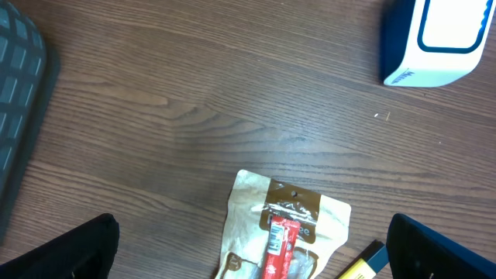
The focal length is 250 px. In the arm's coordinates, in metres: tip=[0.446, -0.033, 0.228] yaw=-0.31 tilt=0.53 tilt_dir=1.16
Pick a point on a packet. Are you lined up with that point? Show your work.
Packet: pixel (264, 198)
Where the gripper would land: (238, 179)
Offset right in the image: about 0.032 m
Offset up in the image: about -0.022 m
Image right, in the arm's axes = (cos(yaw), sin(yaw)) = (cos(-0.31), sin(-0.31)) = (0.952, -0.305)
Image up, in the arm's axes = (-sin(yaw), cos(yaw)) = (0.305, 0.952)
Move = offset right * image right + offset up * image up = 0.032 * (0.952, -0.305) + (-0.022) * (0.305, 0.952) = (0.024, -0.031) m
Goal = tip + move = (0.446, -0.033) + (0.024, -0.031) = (0.470, -0.064) m
Length of the move = sqrt(0.024^2 + (-0.031)^2) = 0.039 m
Lined up (within 0.02 m)? 0.039 >= 0.02, so no
